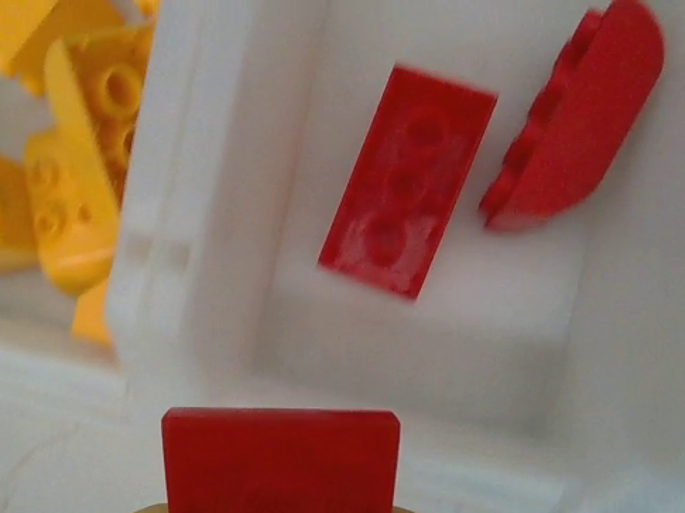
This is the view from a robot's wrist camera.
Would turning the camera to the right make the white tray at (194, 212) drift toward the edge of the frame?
Yes
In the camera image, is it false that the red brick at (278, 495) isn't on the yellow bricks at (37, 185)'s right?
Yes
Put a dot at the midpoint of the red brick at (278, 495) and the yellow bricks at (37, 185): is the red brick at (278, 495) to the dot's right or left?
Right
